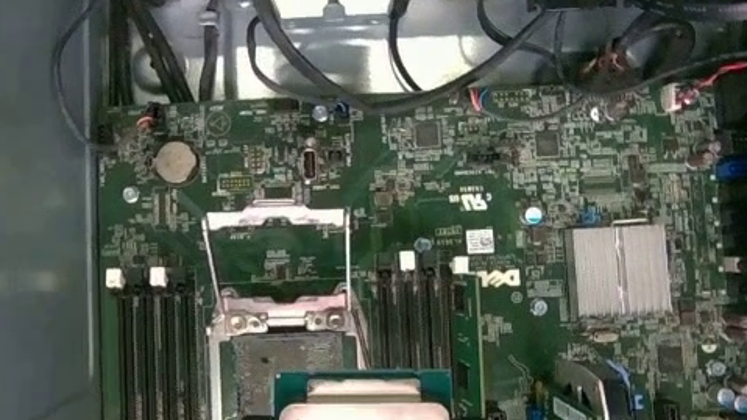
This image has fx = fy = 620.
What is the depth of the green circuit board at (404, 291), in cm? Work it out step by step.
True size ≈ 30.1 cm
Opposite edges: (99, 297), (725, 285)
Size in the image = √((725 − 99)² + (297 − 285)²) = 626 px
Depth = focal length × true size / size in the image = 620 × 30.1 / 626 = 29.8 cm
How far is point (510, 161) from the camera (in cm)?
30.1
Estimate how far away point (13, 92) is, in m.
0.232
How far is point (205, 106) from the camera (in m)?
0.306
